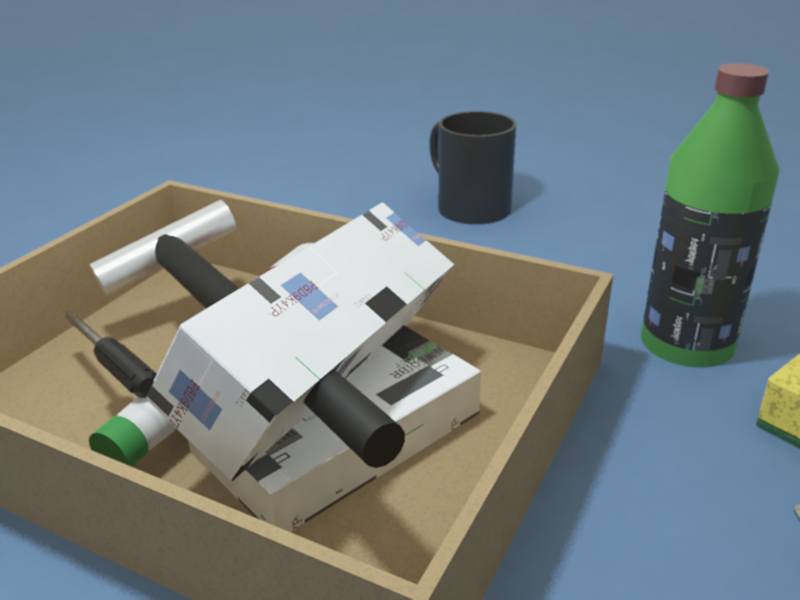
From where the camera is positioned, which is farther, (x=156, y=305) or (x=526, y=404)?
(x=156, y=305)

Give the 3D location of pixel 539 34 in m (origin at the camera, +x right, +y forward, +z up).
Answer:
(0.264, 1.478, 0.502)

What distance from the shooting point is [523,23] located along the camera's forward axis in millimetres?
1562

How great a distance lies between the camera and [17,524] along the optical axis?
1.496 feet

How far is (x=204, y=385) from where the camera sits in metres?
0.397

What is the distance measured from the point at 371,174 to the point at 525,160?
185mm

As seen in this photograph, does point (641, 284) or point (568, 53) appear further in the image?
point (568, 53)

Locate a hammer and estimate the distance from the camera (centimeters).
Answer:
(212,287), 51.5 centimeters

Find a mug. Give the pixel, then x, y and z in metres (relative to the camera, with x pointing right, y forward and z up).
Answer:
[474,166], at (0.072, 0.752, 0.128)

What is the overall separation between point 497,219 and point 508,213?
18 mm

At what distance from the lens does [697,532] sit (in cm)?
44.1

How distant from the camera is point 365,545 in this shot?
43.4 cm

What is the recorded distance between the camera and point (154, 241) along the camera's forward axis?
590 millimetres

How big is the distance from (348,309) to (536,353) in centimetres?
18.9

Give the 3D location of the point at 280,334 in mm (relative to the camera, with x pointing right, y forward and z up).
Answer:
(-64, 417, -18)

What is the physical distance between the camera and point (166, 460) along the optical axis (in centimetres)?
49.5

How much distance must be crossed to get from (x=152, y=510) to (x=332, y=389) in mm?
106

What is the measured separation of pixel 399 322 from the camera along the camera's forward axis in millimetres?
525

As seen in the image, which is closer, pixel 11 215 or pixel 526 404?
pixel 526 404
